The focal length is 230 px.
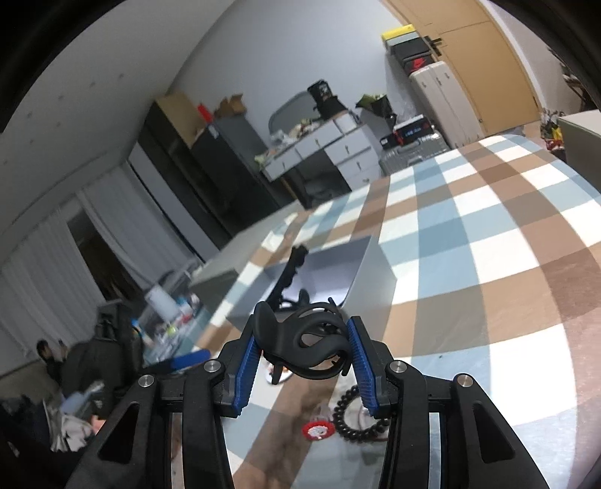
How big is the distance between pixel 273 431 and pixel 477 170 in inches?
18.61

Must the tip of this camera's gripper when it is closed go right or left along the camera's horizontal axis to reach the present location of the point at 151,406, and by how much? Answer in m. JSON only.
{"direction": "left", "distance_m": 0.048}

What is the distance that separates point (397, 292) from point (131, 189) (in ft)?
12.556

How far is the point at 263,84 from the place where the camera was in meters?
1.799

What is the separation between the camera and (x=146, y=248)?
2789 mm

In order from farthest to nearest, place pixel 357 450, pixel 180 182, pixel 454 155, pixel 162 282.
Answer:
1. pixel 180 182
2. pixel 162 282
3. pixel 454 155
4. pixel 357 450

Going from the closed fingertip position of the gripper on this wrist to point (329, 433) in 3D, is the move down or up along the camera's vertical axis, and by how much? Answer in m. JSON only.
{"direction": "down", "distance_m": 0.091}

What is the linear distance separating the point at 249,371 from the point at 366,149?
5.766ft

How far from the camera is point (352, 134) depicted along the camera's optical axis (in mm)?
1497

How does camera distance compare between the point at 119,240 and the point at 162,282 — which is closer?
the point at 162,282

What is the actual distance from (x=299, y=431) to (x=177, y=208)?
10.557ft

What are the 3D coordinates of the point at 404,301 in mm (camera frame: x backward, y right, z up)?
(-210, 96, -39)

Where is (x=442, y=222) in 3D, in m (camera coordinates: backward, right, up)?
(-0.265, 0.179, 0.051)

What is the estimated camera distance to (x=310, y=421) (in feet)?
0.527

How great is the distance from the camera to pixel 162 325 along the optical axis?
111.5 centimetres

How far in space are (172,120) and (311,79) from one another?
156.7 cm

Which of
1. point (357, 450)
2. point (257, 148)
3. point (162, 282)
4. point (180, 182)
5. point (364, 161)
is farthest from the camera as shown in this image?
point (180, 182)

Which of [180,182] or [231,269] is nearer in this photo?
[231,269]

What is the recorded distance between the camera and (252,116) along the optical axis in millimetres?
2077

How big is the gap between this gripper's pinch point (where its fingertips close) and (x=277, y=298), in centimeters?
13.0

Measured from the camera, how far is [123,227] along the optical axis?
2.541 m

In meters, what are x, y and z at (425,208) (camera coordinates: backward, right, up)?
(-0.322, 0.185, 0.082)

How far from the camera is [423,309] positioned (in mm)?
187

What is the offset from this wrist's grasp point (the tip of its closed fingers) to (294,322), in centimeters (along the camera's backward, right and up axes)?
(2.1, -0.7, 0.7)

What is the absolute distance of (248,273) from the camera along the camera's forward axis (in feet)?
1.819

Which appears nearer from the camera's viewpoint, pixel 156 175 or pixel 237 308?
pixel 237 308

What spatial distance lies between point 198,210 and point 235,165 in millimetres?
999
